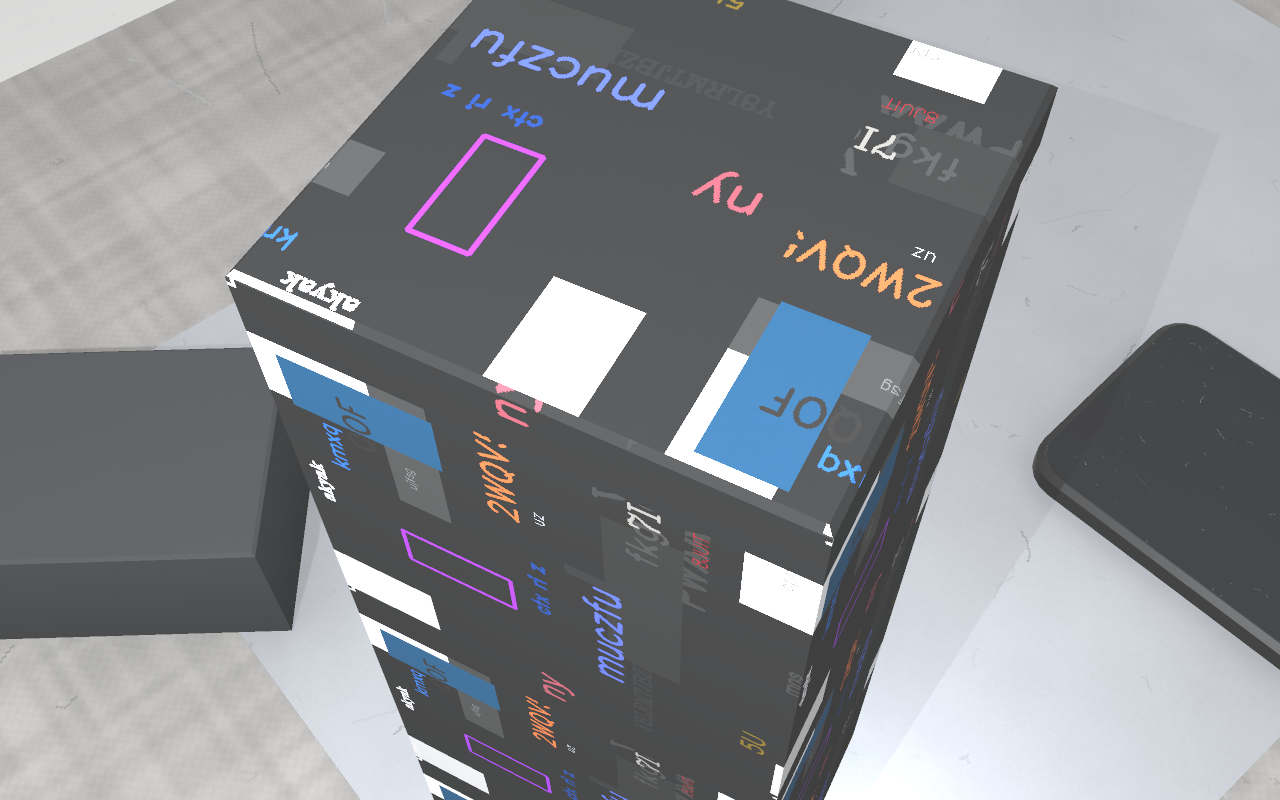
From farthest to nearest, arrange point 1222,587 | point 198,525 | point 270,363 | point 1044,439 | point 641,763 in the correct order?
point 1044,439 > point 1222,587 > point 198,525 > point 641,763 > point 270,363

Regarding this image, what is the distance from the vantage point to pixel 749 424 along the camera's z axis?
126 mm

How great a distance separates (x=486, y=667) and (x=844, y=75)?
95 mm

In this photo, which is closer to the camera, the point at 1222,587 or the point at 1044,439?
the point at 1222,587

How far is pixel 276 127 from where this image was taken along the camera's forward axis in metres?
0.429

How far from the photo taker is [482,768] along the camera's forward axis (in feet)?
0.766

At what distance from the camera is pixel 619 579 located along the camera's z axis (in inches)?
5.83

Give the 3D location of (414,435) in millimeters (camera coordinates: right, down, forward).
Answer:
(-24, 4, 145)

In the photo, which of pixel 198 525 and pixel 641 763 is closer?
pixel 641 763

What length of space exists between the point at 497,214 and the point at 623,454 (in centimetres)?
3.1

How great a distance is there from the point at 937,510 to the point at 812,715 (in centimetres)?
17.8

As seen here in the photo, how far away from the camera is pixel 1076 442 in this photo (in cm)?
34.8

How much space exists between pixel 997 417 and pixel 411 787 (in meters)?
0.177

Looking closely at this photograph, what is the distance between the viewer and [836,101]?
15.1cm

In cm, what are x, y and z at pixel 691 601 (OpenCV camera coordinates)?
(0.5, 2.1, 14.4)

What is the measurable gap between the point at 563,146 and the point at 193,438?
7.72 inches

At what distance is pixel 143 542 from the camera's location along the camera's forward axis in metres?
0.300

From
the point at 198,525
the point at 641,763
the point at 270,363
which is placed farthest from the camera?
the point at 198,525

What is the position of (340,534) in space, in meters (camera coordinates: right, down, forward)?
(-0.039, 0.018, 0.179)

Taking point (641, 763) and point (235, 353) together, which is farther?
point (235, 353)

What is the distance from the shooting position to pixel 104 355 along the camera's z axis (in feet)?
1.080

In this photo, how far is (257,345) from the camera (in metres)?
0.147

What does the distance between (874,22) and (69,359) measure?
0.274m
